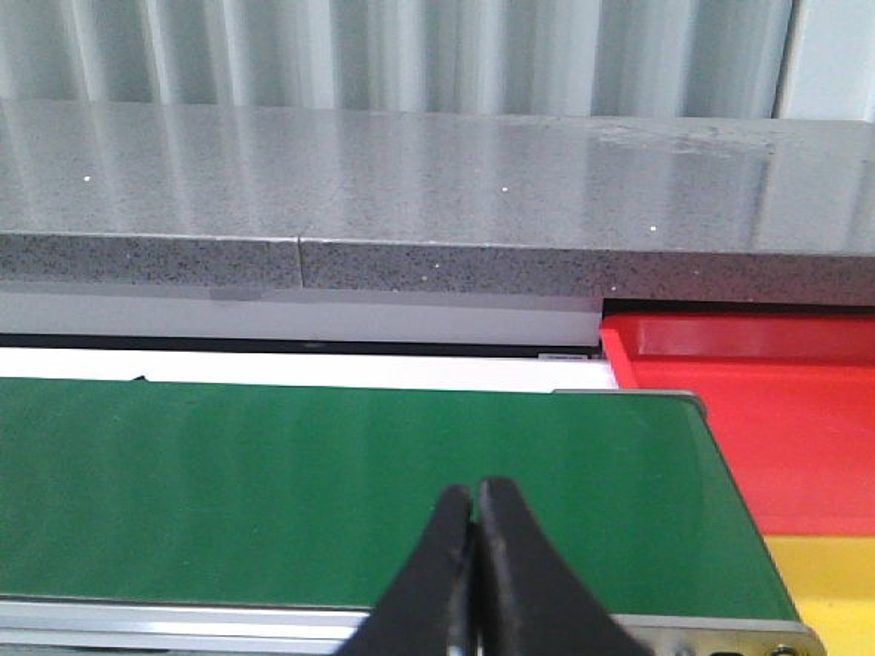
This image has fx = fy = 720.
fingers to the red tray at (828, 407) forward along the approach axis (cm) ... 34
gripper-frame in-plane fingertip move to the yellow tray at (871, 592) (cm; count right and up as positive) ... [18, -16]
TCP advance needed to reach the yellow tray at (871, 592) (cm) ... 17
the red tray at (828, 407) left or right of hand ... right
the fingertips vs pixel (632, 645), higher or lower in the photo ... higher
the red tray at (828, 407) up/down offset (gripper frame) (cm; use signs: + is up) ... -14
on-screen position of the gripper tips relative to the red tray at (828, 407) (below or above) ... below
